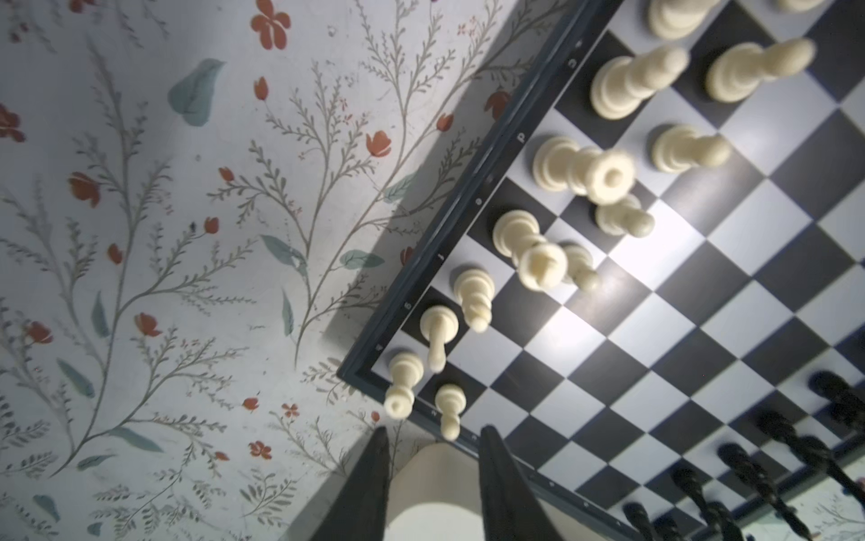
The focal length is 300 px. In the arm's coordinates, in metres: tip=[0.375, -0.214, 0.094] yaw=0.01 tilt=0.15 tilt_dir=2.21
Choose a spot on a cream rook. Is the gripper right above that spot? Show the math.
Cream rook: pixel (402, 383)
Where the gripper would land: (440, 339)
Offset right in the image ~ -0.017 m
Offset up in the image ~ -0.014 m
Image right, in the arm's axes = (cos(yaw), sin(yaw)) = (cos(0.01), sin(0.01)) = (1.000, 0.010)
Image up, in the arm's axes = (-sin(yaw), cos(yaw)) = (-0.010, 1.000)
Move = offset right * image right + offset up * image up = -0.017 * (1.000, 0.010) + (-0.014) * (-0.010, 1.000) = (-0.017, -0.014) m
New position = tip + move = (0.375, -0.214) + (-0.017, -0.014) = (0.358, -0.228) m
Length of the move = sqrt((-0.017)**2 + (-0.014)**2) = 0.022 m
Lined up (within 0.02 m)? 0.022 >= 0.02, so no
